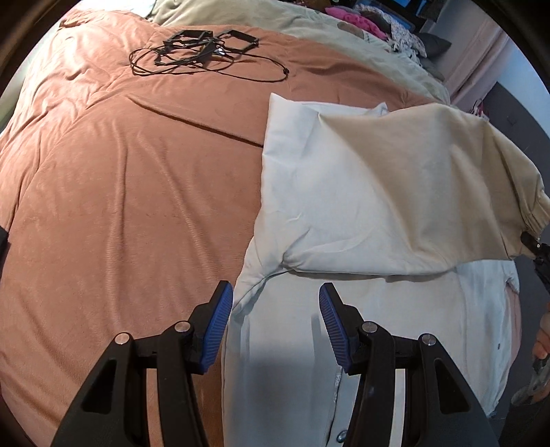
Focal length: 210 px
Comparing pixel (334,96) and pixel (94,247), the more distant object is pixel (334,96).
Of the two, pixel (211,355) and pixel (292,400), the farther is pixel (292,400).
Between pixel (113,292) and pixel (173,208), the one that lies farther from the camera is pixel (173,208).
The Euclidean distance from pixel (94,247) to pixel (211,355) measures 0.160 m.
From the look of it, pixel (292,249) is 0.182 m from the camera.
Taking depth into account, pixel (292,249) and pixel (173,208) are 0.116 m apart.
The distance of pixel (292,400) from pixel (334,96) is about 0.538 m.
